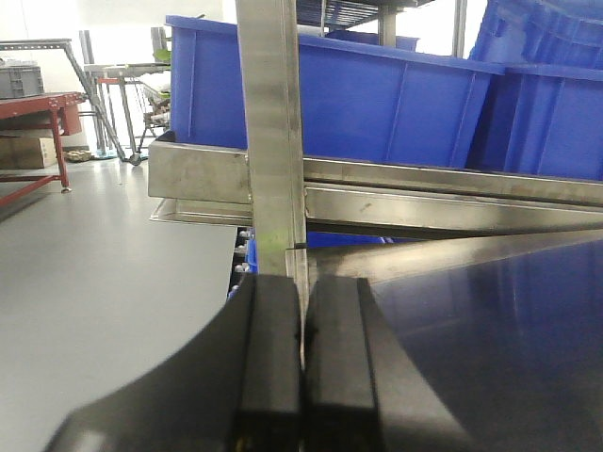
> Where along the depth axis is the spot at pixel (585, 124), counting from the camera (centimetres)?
62.1 centimetres
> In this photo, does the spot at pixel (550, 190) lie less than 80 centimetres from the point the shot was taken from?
yes
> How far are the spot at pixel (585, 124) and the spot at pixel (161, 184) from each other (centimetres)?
55.8 centimetres
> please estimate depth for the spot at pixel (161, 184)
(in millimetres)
569 millimetres
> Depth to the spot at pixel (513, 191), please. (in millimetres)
603 millimetres
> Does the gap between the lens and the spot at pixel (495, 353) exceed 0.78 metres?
no
